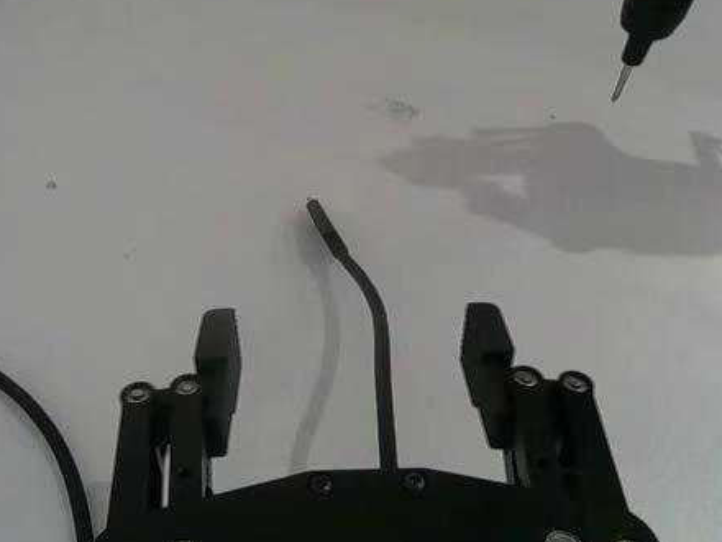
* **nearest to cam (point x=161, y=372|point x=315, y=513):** point x=315, y=513
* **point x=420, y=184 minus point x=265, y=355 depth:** 3.0 inches
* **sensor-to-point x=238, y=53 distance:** 16.1 inches
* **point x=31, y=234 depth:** 11.5 inches
